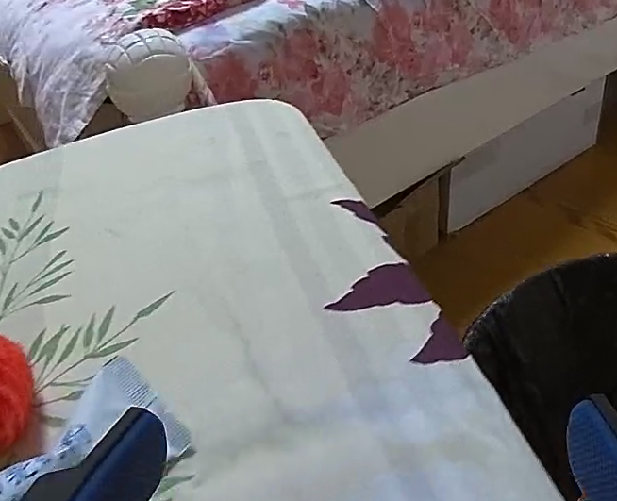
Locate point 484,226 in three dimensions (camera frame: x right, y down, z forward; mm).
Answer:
(399, -54, 1276)

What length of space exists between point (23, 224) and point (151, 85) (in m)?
0.285

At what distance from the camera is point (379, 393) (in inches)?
8.32

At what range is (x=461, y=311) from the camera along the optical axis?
108.7 cm

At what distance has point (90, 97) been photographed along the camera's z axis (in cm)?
60.5

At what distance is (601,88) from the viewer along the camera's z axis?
4.545 feet

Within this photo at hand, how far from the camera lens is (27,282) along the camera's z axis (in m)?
0.278

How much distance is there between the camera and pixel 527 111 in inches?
45.18

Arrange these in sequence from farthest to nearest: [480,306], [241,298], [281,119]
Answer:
[480,306]
[281,119]
[241,298]

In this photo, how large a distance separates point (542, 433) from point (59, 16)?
0.762 meters

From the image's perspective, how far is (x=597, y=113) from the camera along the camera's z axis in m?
1.434

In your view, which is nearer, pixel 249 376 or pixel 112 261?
pixel 249 376

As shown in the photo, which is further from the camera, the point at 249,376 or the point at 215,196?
the point at 215,196

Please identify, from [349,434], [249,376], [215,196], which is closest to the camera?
[349,434]

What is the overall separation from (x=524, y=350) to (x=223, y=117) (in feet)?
0.835

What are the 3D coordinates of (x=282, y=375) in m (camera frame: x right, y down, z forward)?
(-0.010, 0.048, 0.220)

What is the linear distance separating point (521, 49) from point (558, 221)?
0.446 m

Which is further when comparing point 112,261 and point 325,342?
point 112,261

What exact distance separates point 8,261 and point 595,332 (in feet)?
1.207

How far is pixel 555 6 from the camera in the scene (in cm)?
101.9

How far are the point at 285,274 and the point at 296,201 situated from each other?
2.30 inches

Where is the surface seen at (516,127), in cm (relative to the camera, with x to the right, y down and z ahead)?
(45.6, -27.4, 120.4)

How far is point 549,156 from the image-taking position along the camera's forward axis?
53.86 inches
